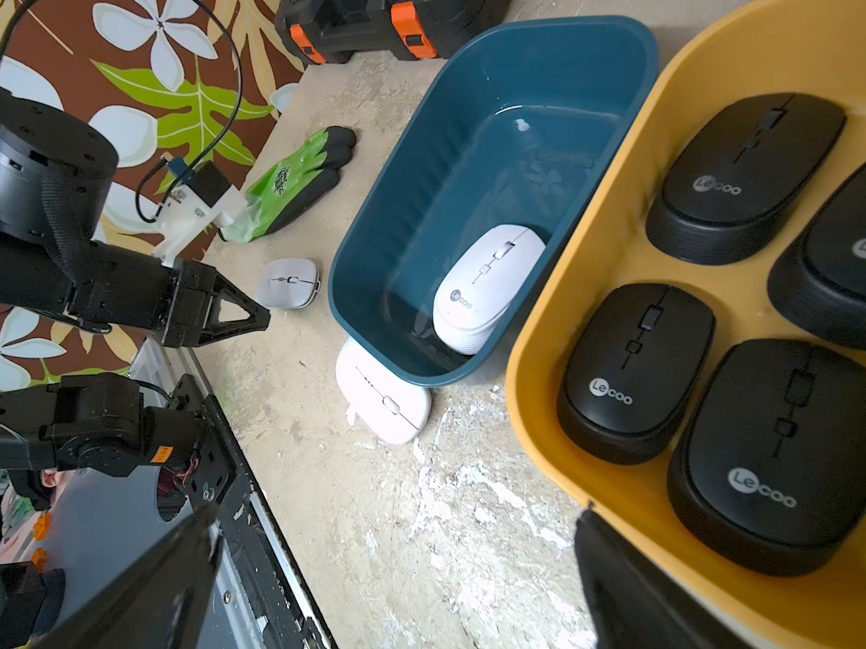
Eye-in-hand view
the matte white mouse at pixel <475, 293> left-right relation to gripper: right
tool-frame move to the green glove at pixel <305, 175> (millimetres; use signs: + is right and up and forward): [-109, 38, 434]
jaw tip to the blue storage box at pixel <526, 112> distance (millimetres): 328
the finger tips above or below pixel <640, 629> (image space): above
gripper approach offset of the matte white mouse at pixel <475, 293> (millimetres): 180
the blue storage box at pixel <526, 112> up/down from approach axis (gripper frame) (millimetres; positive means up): 100
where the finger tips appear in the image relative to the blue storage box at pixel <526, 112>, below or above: below
